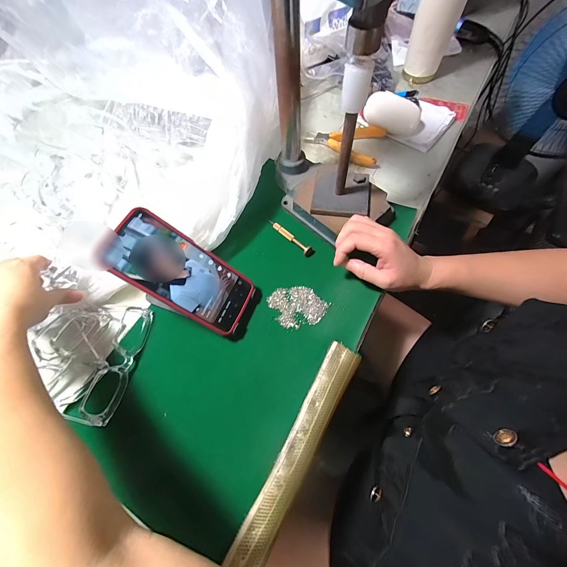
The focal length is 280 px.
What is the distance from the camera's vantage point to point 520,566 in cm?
14.6

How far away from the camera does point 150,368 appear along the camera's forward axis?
36.0 cm

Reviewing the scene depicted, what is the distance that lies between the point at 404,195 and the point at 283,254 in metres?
0.222

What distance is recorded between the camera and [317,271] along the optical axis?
0.401 m

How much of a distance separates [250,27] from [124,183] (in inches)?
12.64

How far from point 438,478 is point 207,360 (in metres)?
0.265

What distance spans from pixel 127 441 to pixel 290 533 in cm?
31.8

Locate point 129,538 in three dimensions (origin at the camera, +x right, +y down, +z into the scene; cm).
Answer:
(-9.1, 15.2, 16.7)

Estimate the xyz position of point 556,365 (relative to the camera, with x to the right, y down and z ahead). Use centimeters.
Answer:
(20.1, 6.0, 20.6)

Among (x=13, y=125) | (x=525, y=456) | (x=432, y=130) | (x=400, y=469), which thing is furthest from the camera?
(x=13, y=125)

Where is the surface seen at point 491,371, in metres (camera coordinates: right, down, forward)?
(0.177, 0.074, 0.238)

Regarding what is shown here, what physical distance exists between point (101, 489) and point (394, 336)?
482 mm

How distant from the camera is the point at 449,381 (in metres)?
0.262

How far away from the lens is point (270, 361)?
35.4 cm

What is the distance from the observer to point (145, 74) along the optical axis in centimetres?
40.7

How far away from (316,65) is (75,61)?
450 millimetres

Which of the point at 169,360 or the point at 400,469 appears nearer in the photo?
the point at 400,469

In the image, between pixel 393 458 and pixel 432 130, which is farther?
pixel 432 130

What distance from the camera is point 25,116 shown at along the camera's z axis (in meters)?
0.581

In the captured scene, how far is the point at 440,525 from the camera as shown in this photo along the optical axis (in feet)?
0.616

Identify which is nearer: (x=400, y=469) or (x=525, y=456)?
(x=525, y=456)

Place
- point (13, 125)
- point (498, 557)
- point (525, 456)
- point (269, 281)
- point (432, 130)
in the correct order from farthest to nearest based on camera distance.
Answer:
point (13, 125), point (432, 130), point (269, 281), point (525, 456), point (498, 557)

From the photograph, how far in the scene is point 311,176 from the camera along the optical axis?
434mm
